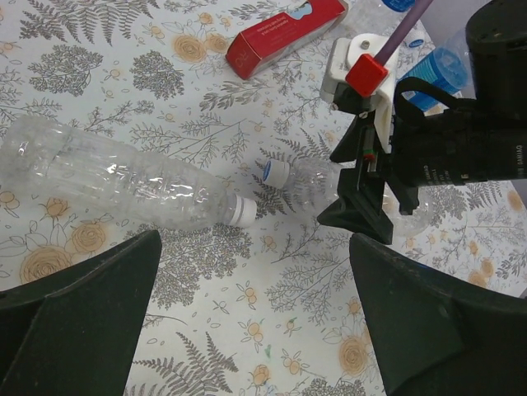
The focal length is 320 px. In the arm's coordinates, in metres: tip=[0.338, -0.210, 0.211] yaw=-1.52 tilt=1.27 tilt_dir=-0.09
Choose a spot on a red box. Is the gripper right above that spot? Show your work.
Red box: at (269, 40)
Spot straight below the gripper: (173, 282)
Offset right in the image ≈ 0.075 m
Offset up in the image ≈ 0.279 m
Image right, in the arm's axes = (cos(yaw), sin(yaw)) = (cos(-1.52), sin(-1.52)) = (0.051, -0.999)
Image up, in the arm's axes = (-sin(yaw), cos(yaw)) = (0.999, 0.051)
Move = offset right × image right + offset up × image up = 0.075 × (0.051, -0.999) + 0.279 × (0.999, 0.051) = (0.283, -0.061) m
Goal = tip + move = (0.338, -0.210) + (0.283, -0.061) = (0.621, -0.271) m
Distance to move = √(0.283² + (-0.061)²) = 0.289 m
Lined up (within 0.02 m)? 0.289 ≥ 0.02, so no
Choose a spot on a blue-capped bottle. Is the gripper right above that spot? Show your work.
Blue-capped bottle: at (445, 68)
Spot straight below the gripper: (173, 282)
Offset right in the image ≈ 0.292 m
Offset up in the image ≈ 0.267 m
Image right, in the arm's axes = (cos(yaw), sin(yaw)) = (cos(-1.52), sin(-1.52)) = (0.051, -0.999)
Image up, in the arm's axes = (-sin(yaw), cos(yaw)) = (0.999, 0.051)
Move = offset right × image right + offset up × image up = 0.292 × (0.051, -0.999) + 0.267 × (0.999, 0.051) = (0.282, -0.278) m
Goal = tip + move = (0.338, -0.210) + (0.282, -0.278) = (0.620, -0.488) m
Distance to move = √(0.282² + (-0.278)²) = 0.396 m
Lined up (within 0.02 m)? 0.396 ≥ 0.02, so no
